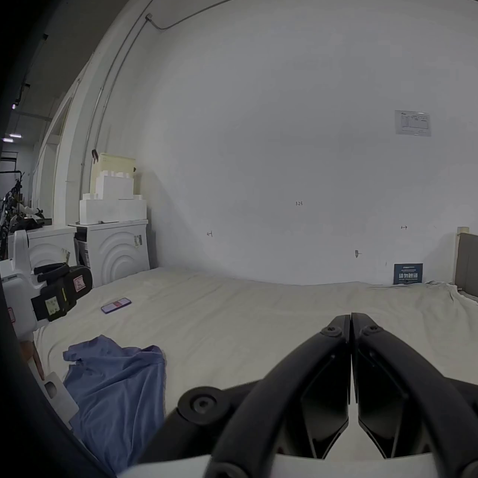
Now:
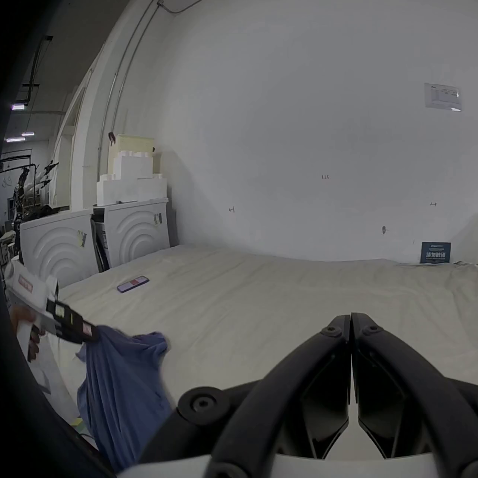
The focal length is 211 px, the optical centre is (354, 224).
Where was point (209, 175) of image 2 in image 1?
[188, 198]
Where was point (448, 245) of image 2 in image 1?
[420, 266]
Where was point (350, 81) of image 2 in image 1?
[324, 109]
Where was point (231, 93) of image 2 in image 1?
[210, 118]
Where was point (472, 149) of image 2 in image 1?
[441, 173]
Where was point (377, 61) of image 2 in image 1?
[351, 89]
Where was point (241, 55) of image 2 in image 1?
[221, 79]
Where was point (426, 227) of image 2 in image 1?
[398, 249]
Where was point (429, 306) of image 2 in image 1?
[399, 326]
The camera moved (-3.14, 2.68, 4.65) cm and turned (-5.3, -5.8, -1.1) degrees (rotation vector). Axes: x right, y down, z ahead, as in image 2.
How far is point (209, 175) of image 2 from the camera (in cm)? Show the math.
Match in image 1: (188, 198)
Lens distortion: too large to triangulate
Depth by eye: about 123.5 cm
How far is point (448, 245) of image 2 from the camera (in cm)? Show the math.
Match in image 1: (420, 266)
Lens distortion: too large to triangulate
Depth by eye: about 116.1 cm
